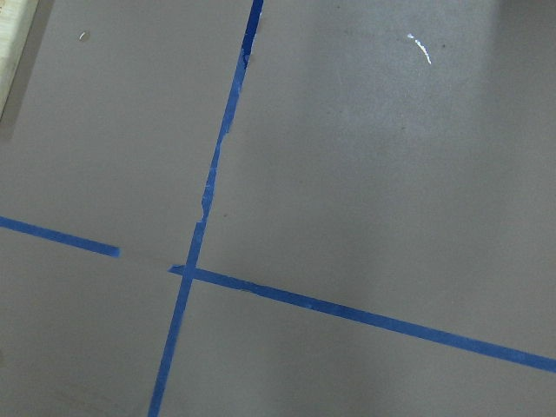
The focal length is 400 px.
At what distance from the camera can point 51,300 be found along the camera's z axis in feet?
1.258

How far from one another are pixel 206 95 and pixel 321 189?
142 millimetres

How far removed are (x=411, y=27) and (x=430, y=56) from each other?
0.105ft

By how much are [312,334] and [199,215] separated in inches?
5.73

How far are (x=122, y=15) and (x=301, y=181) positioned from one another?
0.248m

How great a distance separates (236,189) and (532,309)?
26.3 centimetres

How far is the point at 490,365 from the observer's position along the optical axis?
319mm

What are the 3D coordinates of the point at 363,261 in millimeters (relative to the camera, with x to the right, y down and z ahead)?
(72, 46, 342)

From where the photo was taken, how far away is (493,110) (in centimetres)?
33.7

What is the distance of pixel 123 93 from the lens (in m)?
0.393

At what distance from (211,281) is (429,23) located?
29.9 cm

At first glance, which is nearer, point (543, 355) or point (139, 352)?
point (543, 355)

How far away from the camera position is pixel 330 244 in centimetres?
34.8

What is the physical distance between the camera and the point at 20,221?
39.7 cm

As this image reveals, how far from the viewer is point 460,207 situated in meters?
0.334

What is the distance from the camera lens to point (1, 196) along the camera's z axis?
0.403m

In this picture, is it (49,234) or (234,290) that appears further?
(49,234)

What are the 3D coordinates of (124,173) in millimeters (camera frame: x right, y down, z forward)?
(-148, -32, 384)

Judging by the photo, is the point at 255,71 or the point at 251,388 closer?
the point at 251,388

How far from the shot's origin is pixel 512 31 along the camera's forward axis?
0.340 metres

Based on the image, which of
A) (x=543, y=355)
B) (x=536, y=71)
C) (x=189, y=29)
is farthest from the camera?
(x=189, y=29)

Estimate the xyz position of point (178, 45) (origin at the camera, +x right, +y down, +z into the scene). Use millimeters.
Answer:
(-97, -156, 388)

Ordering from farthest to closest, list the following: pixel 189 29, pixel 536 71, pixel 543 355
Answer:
1. pixel 189 29
2. pixel 536 71
3. pixel 543 355
